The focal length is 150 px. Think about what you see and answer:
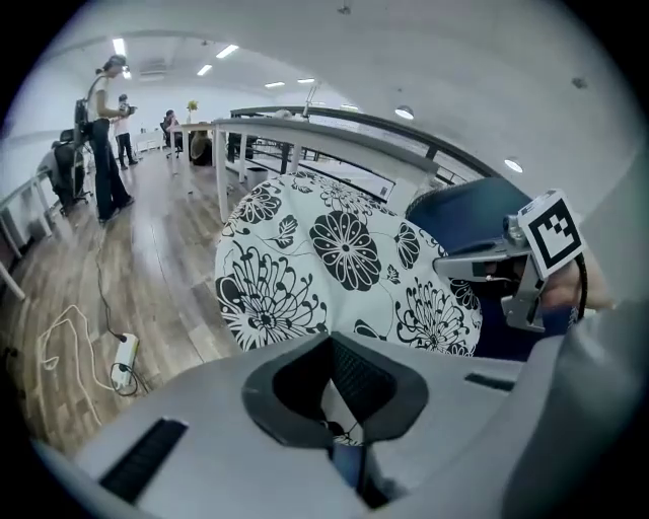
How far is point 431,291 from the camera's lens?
0.196m

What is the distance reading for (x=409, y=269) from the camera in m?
0.202

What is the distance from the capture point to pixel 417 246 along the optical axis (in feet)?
0.684

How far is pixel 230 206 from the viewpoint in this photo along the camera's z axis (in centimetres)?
117.9

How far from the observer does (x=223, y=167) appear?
0.866m

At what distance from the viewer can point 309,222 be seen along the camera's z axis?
0.195m

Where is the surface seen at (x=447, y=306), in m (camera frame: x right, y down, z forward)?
(0.187, 0.075, 0.193)

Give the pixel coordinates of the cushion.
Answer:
(335, 252)

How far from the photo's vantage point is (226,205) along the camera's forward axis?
1.069 meters

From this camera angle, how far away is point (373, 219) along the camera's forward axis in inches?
8.59
